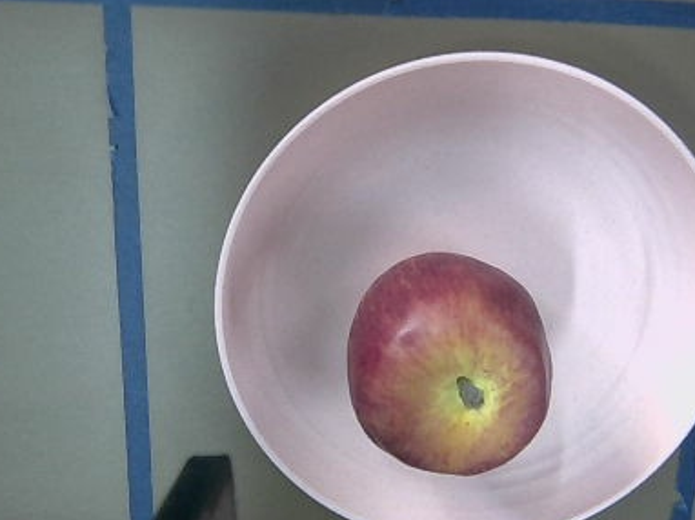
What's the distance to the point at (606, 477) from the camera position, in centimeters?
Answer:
It's about 33.9 centimeters away.
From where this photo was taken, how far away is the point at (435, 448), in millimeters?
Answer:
I'd estimate 279 millimeters.
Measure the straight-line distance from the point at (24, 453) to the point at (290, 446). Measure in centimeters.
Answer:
I get 11.6 centimeters.
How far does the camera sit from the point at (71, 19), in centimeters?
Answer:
I'd say 31.7 centimeters.
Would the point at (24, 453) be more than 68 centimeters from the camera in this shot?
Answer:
no
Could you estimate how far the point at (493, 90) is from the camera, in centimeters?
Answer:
Roughly 30.1 centimeters from the viewpoint.
